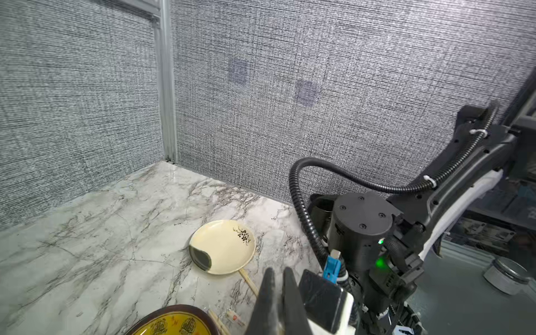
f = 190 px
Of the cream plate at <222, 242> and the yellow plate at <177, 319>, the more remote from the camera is the cream plate.
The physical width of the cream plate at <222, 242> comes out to 14.6cm.
